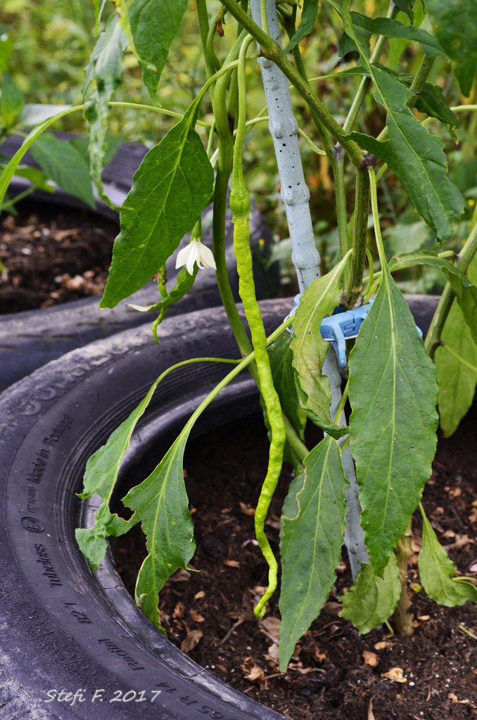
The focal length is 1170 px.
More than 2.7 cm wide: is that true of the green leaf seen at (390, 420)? Yes.
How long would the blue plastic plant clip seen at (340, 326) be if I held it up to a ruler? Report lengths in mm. 70 mm.
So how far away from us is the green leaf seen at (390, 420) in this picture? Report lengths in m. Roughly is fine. 0.54 m.
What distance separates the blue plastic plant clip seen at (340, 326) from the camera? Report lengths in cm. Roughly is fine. 60 cm.
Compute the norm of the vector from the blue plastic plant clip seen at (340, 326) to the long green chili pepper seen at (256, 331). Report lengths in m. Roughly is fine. 0.06 m.
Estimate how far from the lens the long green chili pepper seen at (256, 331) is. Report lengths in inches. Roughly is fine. 22 in.
